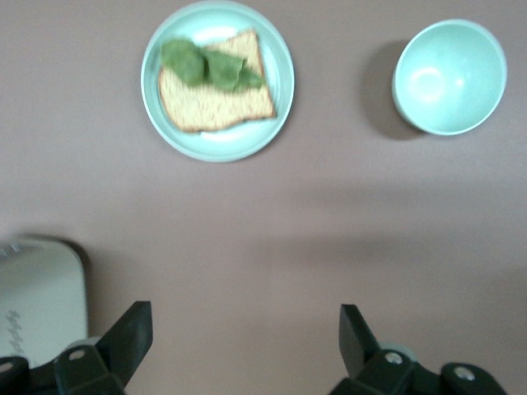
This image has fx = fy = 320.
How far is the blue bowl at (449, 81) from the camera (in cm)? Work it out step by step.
True size ~ 13.2 cm
Edges: (402, 53), (499, 101)
Size in the image = sqrt((499 - 402)**2 + (101 - 53)**2) = 108 px
Depth = focal length * true size / size in the image = 320 * 13.2 / 108 = 39.1 cm
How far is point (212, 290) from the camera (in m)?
0.471
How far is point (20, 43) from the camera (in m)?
0.427
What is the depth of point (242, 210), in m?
0.457
